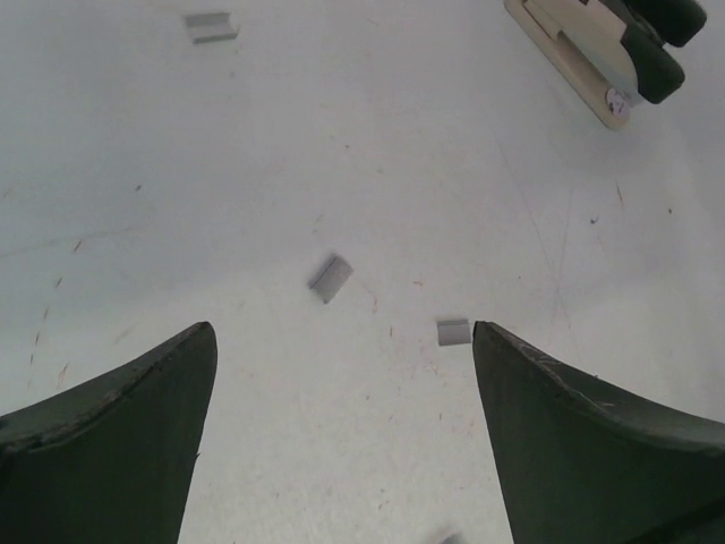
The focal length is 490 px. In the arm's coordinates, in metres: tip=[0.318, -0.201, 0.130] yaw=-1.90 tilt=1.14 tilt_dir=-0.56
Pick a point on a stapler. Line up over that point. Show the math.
Stapler: at (602, 39)
Where the gripper would land: (245, 350)
Gap right in the picture ~ 0.262 m
Gap up in the picture ~ 0.244 m
Picture right, in the arm's axes = (cos(yaw), sin(yaw)) = (cos(-1.90), sin(-1.90)) = (-0.323, -0.946)
Picture up, in the arm's axes = (-sin(yaw), cos(yaw)) = (0.946, -0.323)
Move = gap right * picture right + gap up * picture up = 0.262 * (-0.323, -0.946) + 0.244 * (0.946, -0.323) = (0.146, -0.327) m
Goal = tip + move = (0.318, -0.201) + (0.146, -0.327) = (0.464, -0.528) m
Distance to move = sqrt(0.146**2 + (-0.327)**2) = 0.358 m
Already lined up (within 0.02 m)? 0.358 >= 0.02, so no
